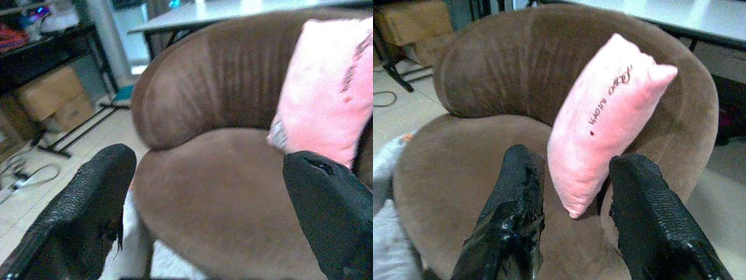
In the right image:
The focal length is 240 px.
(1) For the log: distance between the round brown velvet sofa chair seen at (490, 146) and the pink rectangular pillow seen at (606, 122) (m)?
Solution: 0.410
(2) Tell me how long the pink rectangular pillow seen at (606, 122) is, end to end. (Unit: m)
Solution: 0.352
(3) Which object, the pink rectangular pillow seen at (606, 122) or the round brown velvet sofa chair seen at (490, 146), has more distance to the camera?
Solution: round brown velvet sofa chair
